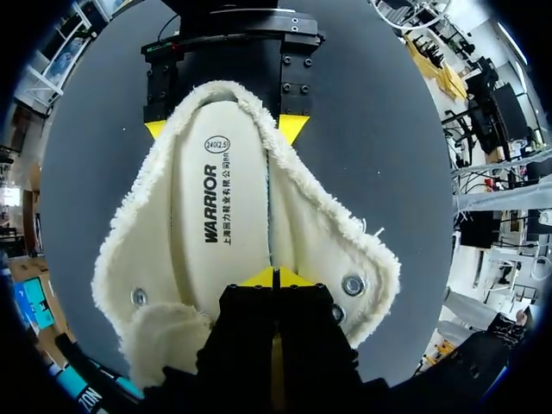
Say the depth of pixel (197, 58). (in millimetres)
Approximately 135 millimetres.

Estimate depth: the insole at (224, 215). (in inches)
Approximately 4 inches.

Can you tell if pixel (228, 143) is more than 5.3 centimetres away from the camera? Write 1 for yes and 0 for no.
1

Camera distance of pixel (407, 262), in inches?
Approximately 6 inches.

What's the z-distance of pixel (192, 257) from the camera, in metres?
Approximately 0.10 metres.

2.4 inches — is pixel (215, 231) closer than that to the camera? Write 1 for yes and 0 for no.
0

